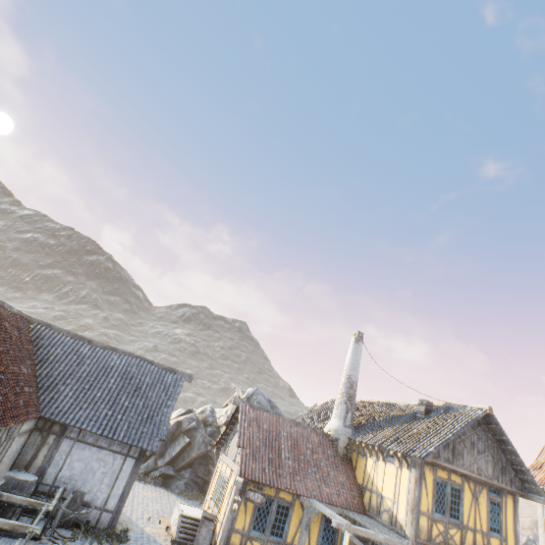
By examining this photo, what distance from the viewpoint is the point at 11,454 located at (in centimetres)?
1023

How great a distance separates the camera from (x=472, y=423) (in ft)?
49.1

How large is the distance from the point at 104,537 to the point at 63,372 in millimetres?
6032

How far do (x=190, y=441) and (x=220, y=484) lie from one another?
693cm

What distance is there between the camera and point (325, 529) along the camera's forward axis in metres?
14.3

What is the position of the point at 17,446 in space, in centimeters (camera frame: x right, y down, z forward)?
(-861, 588, 1047)

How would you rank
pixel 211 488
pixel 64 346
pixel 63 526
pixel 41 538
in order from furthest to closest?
pixel 211 488
pixel 64 346
pixel 63 526
pixel 41 538

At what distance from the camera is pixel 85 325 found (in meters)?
71.7

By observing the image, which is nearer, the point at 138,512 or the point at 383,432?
the point at 138,512

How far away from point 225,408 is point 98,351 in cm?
1319

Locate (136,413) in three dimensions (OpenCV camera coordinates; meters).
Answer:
(-5.56, 5.77, 12.70)

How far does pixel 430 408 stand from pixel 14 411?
17.8m

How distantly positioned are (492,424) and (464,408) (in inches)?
46.3

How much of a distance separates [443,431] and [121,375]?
14444 mm

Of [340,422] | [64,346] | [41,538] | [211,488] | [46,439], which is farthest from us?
[340,422]

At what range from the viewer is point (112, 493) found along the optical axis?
1174 cm

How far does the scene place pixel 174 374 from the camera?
1513 cm

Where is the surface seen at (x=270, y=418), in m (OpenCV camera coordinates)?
(-0.13, 7.79, 16.71)

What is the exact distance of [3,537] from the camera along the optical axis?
28.9 feet

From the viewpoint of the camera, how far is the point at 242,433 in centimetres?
1505

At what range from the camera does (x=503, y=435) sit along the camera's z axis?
14702 millimetres

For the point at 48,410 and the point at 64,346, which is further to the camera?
the point at 64,346

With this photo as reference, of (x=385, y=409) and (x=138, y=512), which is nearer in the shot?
(x=138, y=512)
